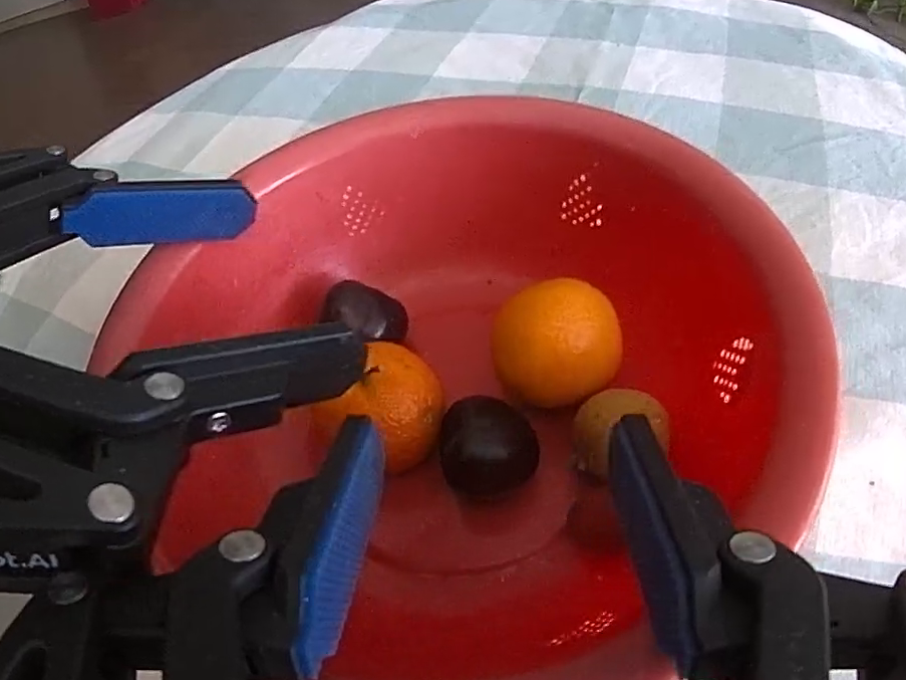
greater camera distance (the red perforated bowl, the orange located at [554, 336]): The orange
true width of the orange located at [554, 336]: 3.7 centimetres
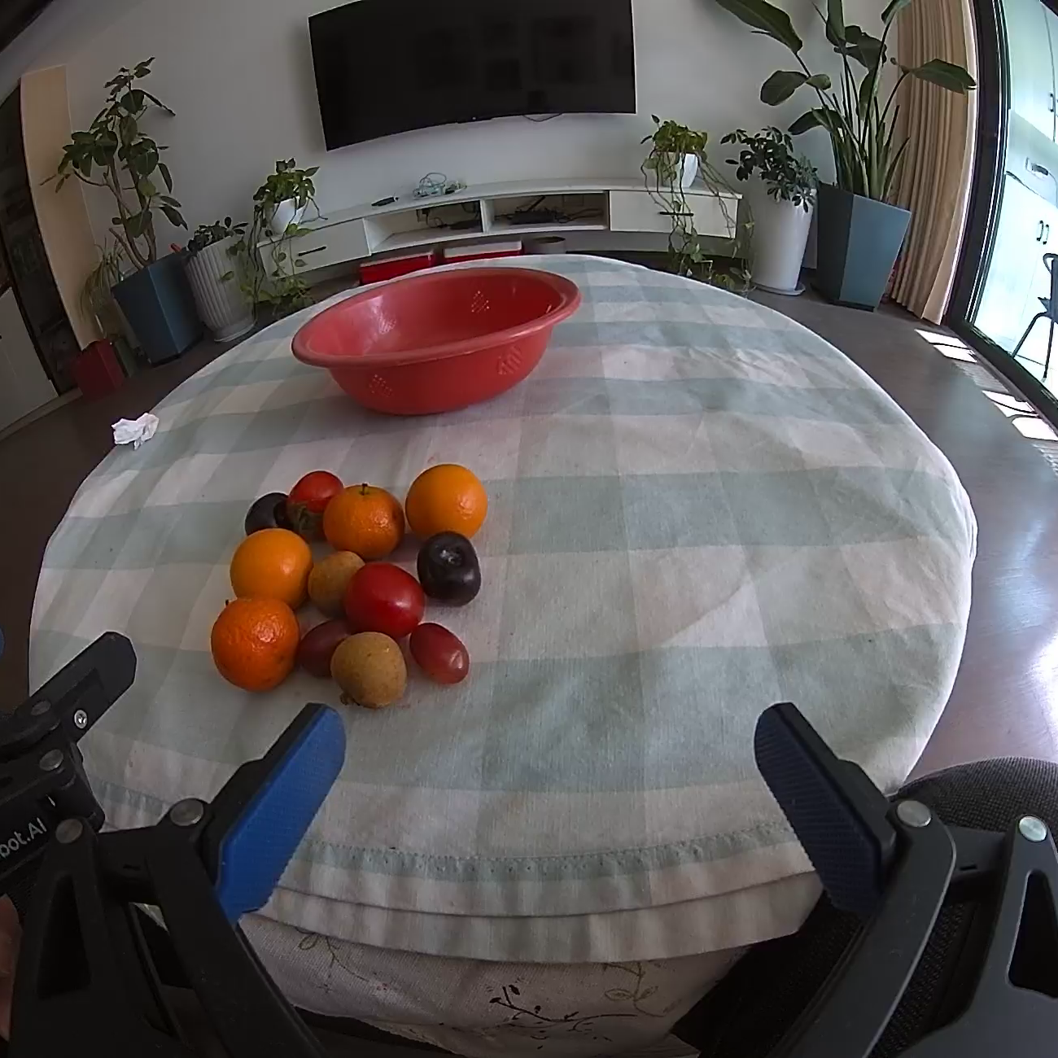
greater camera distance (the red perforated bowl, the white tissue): The white tissue
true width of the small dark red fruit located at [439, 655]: 2.5 centimetres
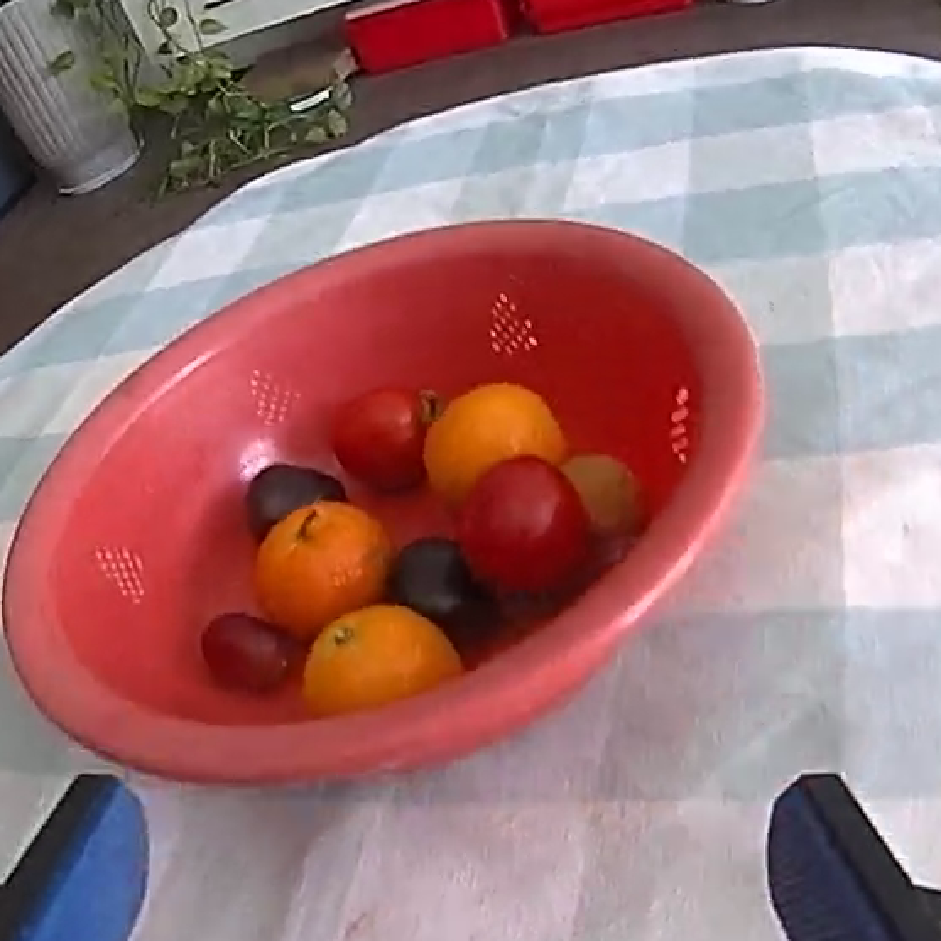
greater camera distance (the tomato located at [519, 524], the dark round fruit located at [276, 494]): The dark round fruit
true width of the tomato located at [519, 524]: 3.0 centimetres
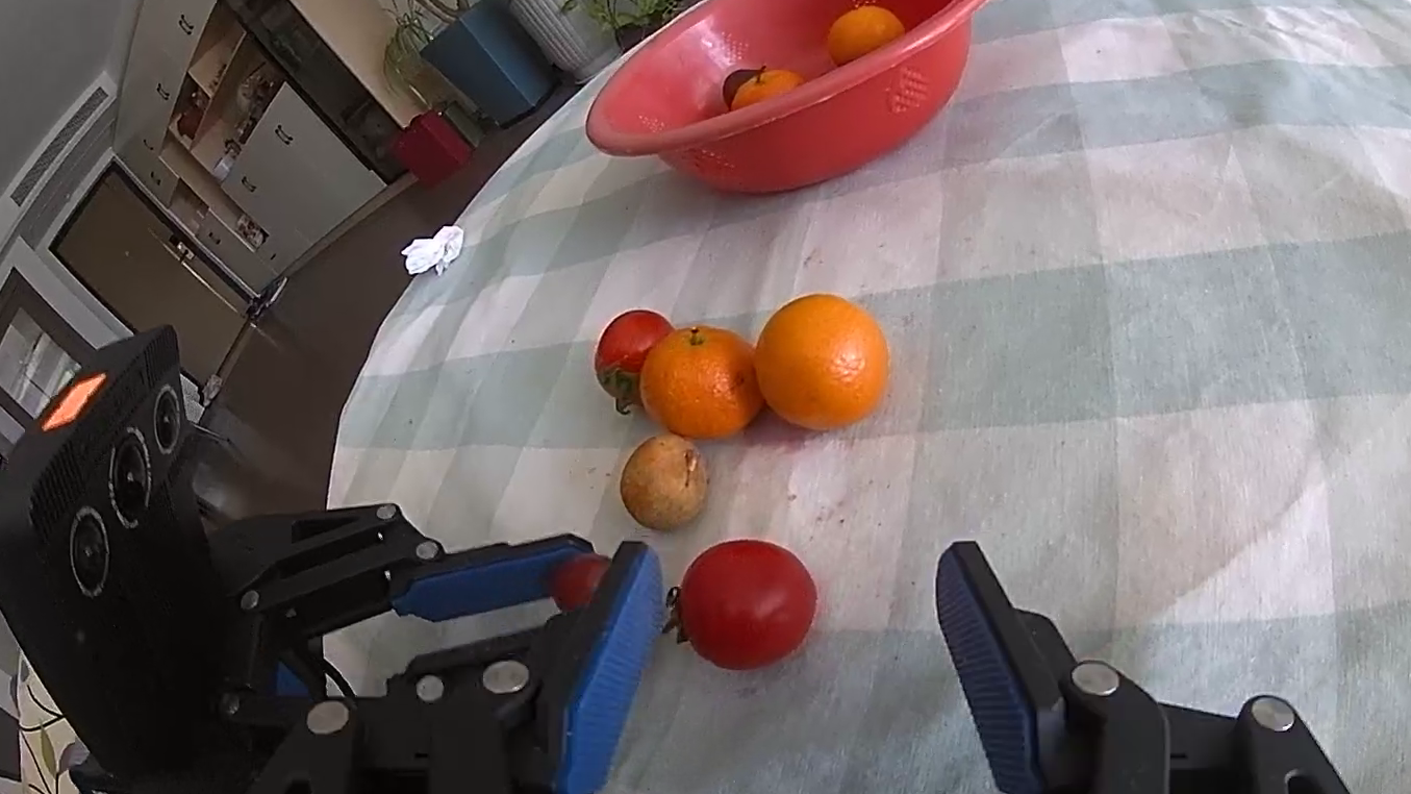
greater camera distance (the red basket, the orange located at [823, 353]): The red basket
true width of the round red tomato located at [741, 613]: 3.2 centimetres
